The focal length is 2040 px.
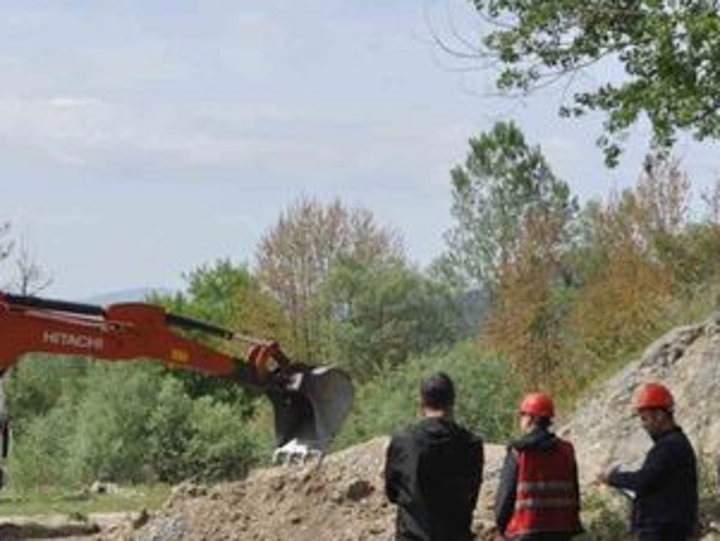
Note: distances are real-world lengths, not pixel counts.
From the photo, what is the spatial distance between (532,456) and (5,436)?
61.7ft

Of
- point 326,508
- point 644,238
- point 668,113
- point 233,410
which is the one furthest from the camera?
point 644,238

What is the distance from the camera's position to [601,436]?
20.9 meters

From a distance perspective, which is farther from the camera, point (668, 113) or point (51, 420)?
point (51, 420)

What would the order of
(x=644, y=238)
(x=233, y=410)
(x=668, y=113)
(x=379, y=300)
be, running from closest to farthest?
(x=668, y=113) < (x=233, y=410) < (x=644, y=238) < (x=379, y=300)

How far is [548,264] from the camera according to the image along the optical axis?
223ft

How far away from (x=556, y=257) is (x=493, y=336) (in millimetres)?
8462

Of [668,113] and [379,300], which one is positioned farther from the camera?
[379,300]

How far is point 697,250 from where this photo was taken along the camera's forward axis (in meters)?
53.2

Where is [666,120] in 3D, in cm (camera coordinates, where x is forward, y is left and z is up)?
(1898, -280, 137)

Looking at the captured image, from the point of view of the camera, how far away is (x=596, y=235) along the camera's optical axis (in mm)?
63378

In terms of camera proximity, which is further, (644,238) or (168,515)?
(644,238)

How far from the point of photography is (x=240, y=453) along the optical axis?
1588 inches

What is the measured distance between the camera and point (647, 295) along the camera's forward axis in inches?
2013

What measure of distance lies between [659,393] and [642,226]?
1784 inches

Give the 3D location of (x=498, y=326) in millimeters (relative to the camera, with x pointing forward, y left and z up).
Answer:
(61423, -4145, -1687)

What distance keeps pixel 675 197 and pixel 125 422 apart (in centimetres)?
2225

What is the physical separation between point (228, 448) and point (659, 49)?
2328 centimetres

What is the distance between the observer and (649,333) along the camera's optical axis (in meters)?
39.1

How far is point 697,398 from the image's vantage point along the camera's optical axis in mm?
20613

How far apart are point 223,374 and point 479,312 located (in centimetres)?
5236

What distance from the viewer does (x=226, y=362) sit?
2499 centimetres

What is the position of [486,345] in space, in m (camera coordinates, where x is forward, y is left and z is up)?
(58.43, -3.61, -2.15)
